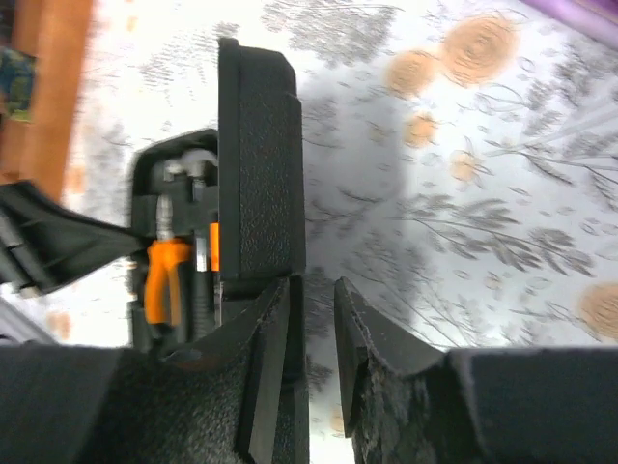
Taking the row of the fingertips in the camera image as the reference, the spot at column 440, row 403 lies below it.
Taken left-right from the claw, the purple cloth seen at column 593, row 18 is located 137 mm to the right.
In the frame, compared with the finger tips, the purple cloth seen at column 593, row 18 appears higher.
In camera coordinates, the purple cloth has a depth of 183 mm.
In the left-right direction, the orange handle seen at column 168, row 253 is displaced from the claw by 128 mm to the left.
